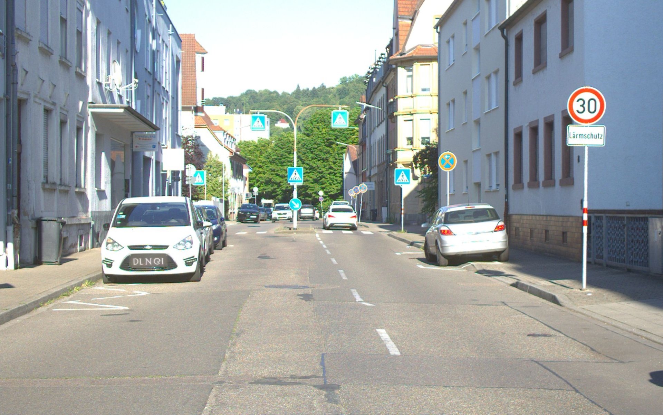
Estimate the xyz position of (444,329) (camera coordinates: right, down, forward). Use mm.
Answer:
(1377, 1504, 14179)

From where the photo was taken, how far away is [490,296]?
19436mm

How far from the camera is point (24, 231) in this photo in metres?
24.4

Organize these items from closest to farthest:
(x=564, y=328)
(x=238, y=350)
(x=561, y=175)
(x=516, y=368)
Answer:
(x=516, y=368) < (x=238, y=350) < (x=564, y=328) < (x=561, y=175)

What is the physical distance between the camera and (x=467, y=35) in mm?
49459

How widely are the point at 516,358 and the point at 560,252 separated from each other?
19200 millimetres

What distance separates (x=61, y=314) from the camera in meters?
16.0

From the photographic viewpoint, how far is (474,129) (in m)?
47.3

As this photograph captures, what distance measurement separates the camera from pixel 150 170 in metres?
47.7

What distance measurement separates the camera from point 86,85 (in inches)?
1271

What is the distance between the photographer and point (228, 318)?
1489 centimetres

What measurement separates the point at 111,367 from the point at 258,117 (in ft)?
176

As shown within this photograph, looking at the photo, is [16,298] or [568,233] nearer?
[16,298]

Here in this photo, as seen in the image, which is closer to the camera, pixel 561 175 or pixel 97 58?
pixel 561 175

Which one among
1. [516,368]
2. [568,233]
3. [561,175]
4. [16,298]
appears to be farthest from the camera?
[561,175]

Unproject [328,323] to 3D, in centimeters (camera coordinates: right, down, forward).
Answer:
(0, 145, 1443)

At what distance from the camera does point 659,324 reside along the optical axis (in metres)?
14.7

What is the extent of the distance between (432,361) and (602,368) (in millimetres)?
1565

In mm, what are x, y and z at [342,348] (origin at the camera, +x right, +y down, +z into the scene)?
(136, 1444, 11873)

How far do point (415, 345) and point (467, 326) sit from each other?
2.39 meters

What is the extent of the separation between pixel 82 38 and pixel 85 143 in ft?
9.27

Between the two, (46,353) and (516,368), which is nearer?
(516,368)

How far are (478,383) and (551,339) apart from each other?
388cm
